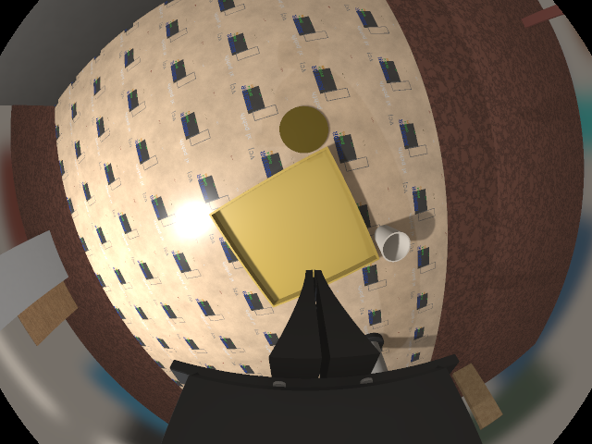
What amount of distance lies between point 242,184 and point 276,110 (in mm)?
173

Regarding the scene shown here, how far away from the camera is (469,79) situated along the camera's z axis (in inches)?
34.30

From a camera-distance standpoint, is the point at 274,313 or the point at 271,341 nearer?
the point at 274,313

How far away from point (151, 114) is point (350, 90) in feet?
1.554

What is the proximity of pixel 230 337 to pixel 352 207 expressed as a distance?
53.0cm

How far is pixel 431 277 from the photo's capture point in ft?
1.651

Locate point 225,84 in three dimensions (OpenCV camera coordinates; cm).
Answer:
(-15.4, -30.0, 37.6)

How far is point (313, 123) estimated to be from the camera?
39.7 centimetres

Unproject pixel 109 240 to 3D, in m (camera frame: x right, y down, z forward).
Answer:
(-0.603, 0.061, 0.495)

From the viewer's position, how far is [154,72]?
0.356 m

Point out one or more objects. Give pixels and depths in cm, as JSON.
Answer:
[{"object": "cup", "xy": [393, 244], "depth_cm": 44.5}, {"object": "coaster", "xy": [303, 129], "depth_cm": 40.2}, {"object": "tray", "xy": [297, 228], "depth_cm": 46.4}]

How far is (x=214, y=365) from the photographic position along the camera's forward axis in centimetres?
63.6

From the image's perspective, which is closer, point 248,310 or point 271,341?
point 248,310

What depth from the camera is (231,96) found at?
385 mm

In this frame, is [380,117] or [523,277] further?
[523,277]

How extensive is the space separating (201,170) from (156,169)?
0.131 m

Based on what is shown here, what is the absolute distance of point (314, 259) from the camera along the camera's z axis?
0.485 meters

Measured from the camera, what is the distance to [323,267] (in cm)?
49.1
